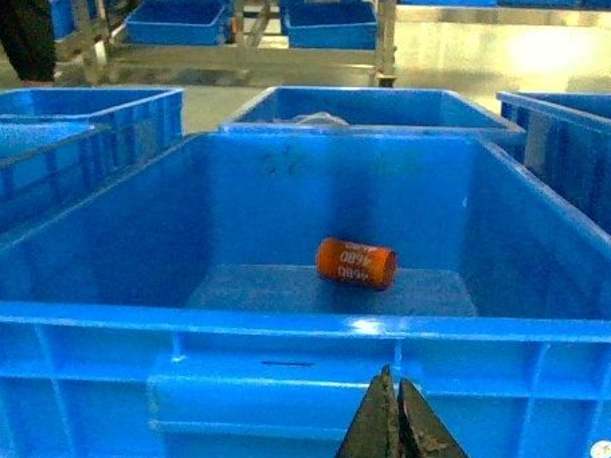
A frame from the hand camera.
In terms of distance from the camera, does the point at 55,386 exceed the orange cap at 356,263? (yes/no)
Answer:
No
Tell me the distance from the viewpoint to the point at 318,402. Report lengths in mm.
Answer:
The point at 318,402 sits about 196 millimeters away.
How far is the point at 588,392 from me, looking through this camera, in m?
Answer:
That's 0.197 meters.
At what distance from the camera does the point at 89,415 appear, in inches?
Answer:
The point at 89,415 sits about 8.9 inches away.
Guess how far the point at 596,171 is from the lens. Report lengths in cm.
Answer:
I'd say 64.7 centimeters.
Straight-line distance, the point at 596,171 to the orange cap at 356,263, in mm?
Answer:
Approximately 331 millimeters.
